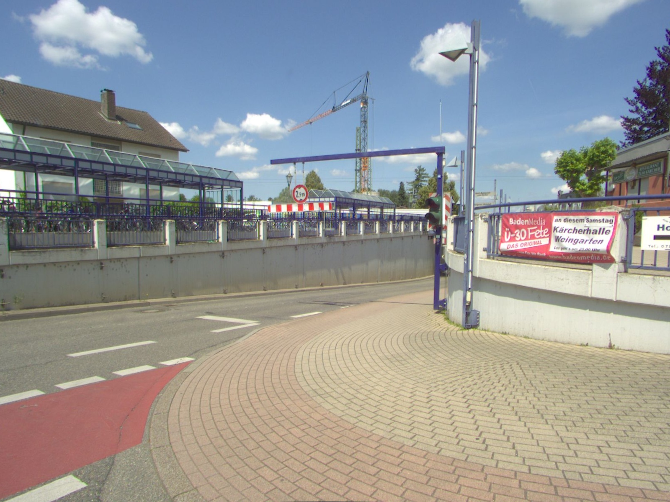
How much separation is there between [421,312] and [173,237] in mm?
8964

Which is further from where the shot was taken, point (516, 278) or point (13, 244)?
point (13, 244)

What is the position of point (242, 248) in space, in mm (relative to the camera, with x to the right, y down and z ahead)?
(-4002, -86, 17732)

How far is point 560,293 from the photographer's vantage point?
604 cm

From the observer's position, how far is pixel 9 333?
8239 millimetres

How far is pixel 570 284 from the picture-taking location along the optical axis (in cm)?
588

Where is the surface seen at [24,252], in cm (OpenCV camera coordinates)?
(-815, 3, 1062)

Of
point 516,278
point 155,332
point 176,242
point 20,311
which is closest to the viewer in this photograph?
point 516,278

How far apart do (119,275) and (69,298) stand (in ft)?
5.31

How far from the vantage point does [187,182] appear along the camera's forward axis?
2148 centimetres

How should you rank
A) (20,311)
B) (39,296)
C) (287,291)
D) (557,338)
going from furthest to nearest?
(287,291) > (39,296) > (20,311) > (557,338)

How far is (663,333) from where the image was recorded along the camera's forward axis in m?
5.10

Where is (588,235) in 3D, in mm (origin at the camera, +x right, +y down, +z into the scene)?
(3439, -203, 5669)

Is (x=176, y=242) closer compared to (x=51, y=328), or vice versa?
(x=51, y=328)

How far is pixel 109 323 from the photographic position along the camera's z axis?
975 centimetres

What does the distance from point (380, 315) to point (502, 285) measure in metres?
4.61

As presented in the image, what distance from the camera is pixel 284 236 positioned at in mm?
20570

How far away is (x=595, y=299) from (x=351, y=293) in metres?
16.1

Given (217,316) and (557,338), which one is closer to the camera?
(557,338)

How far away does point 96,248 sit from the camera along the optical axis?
1224 cm

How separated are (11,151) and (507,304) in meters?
14.6

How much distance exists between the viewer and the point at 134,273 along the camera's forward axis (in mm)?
13453

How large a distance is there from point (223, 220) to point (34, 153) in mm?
6593
